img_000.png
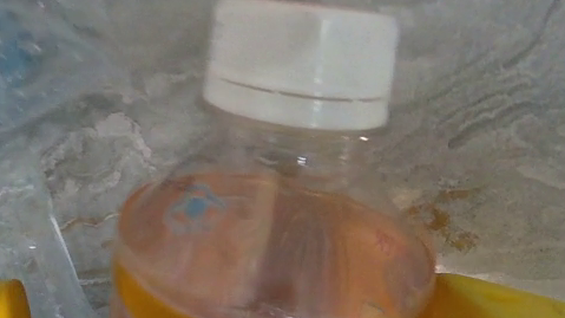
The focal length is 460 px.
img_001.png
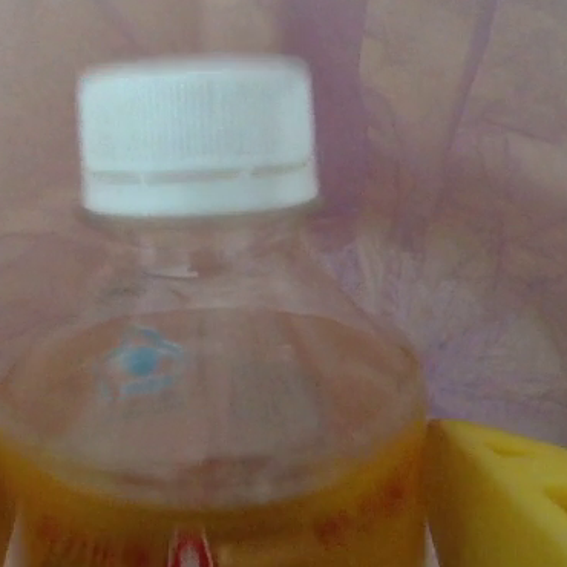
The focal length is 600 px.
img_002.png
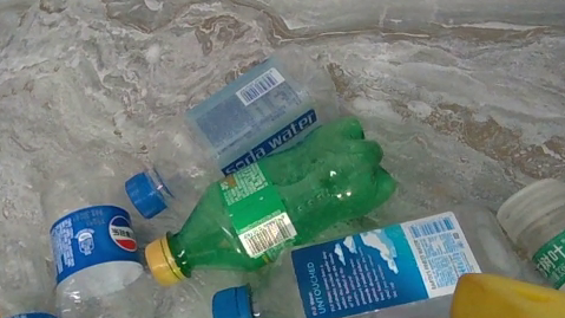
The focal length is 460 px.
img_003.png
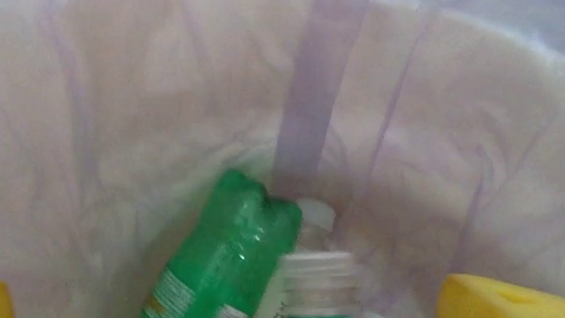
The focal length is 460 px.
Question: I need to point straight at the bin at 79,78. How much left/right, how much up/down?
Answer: 0.049 meters to the left; 0.019 meters up

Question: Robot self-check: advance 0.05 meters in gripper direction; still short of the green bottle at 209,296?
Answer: Yes

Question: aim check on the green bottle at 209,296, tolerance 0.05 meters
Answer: No

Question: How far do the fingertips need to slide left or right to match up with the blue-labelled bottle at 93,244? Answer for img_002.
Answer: 0.082 meters to the left

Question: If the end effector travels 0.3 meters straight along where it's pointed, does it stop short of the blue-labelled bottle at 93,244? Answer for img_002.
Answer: No

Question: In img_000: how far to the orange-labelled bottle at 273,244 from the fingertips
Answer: 0.023 meters

